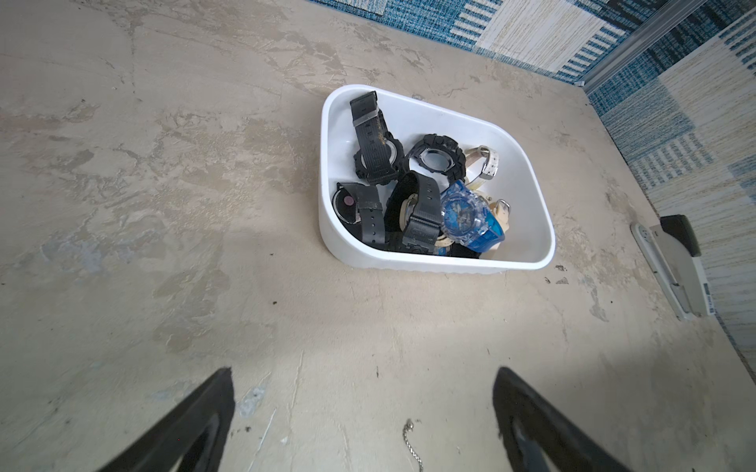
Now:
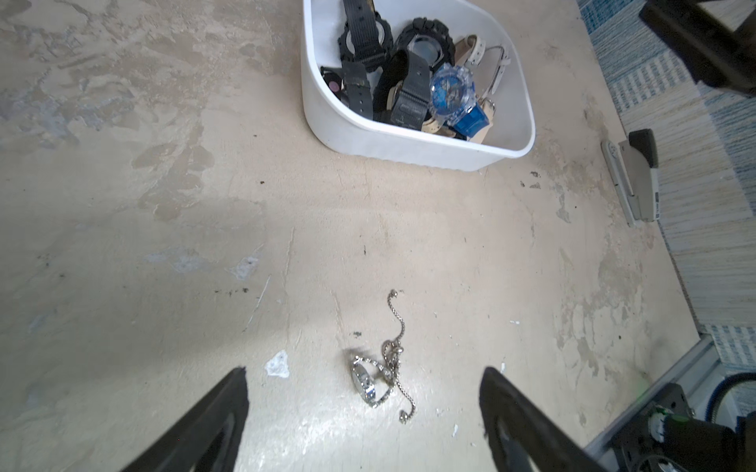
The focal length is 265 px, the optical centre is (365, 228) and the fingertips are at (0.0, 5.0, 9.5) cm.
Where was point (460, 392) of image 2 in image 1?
out of view
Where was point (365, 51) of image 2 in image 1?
[378, 173]
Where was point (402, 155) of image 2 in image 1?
[415, 268]
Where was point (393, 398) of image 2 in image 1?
out of view
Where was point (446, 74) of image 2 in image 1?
[456, 198]
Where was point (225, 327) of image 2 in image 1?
out of view
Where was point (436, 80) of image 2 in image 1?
[446, 203]
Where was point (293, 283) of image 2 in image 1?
[299, 417]
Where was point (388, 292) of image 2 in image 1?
[404, 422]
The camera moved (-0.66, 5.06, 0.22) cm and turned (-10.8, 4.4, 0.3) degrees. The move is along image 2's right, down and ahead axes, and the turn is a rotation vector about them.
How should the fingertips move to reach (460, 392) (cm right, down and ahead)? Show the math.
Match in image 1: out of view, so can't triangulate
Depth by eye ≈ 24.1 cm
Right of the camera ≈ 8.7 cm
Down from the camera ≈ 14.0 cm
From the fingertips = (right, down, depth) - fingertips = (8.7, 14.0, 24.1) - (0.0, 5.0, 9.5) = (8.7, 9.0, 14.6) cm
Between the fingers? no
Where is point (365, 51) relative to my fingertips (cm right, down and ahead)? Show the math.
Match in image 1: (378, 173)
Lens distortion: small, but non-square pixels can throw off triangulation
Depth by eye ≈ 22.5 cm
Right of the camera ≈ 0.1 cm
Down from the camera ≈ -14.2 cm
From the fingertips = (right, down, depth) - fingertips = (0.1, -14.2, 22.5) - (0.0, 5.0, 9.5) = (0.1, -19.2, 13.0) cm
Between the fingers? no
